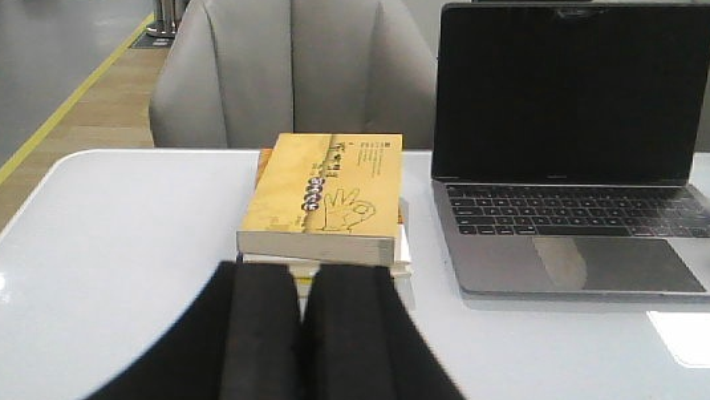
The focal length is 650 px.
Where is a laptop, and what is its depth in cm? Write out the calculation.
Location: (571, 101)
Endpoints: (433, 150), (693, 150)
Size in pixels = 693 - 433 = 260 px
Physical size: about 29.7 cm
Depth = focal length * physical size / size in pixels = 650 * 29.7 / 260 = 74.2 cm
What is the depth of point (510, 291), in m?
0.598
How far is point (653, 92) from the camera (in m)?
0.738
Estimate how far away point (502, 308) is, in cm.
58.9
